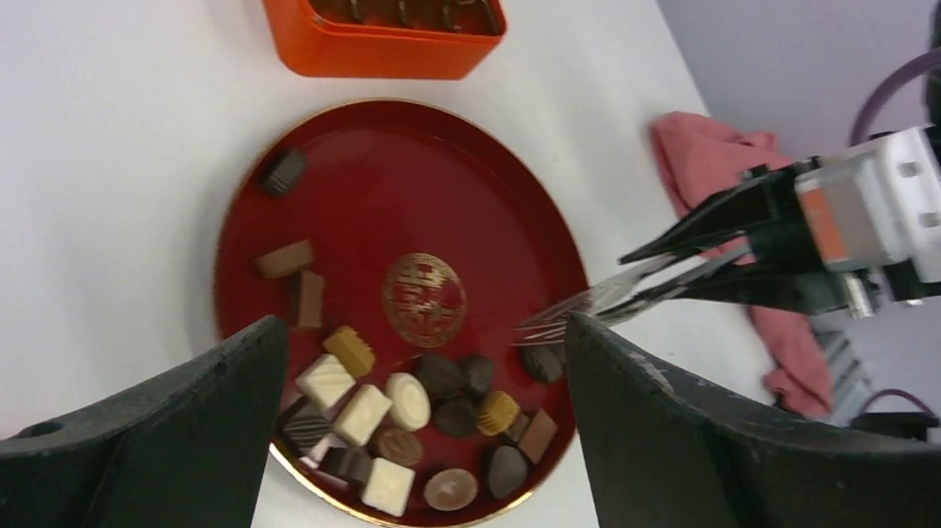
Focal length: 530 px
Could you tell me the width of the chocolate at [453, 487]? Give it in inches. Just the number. 1.4
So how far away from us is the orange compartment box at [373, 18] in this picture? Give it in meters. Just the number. 0.389
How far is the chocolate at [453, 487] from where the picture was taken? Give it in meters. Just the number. 0.340
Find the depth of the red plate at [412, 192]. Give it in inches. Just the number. 16.1
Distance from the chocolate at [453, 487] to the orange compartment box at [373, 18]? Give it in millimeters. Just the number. 333
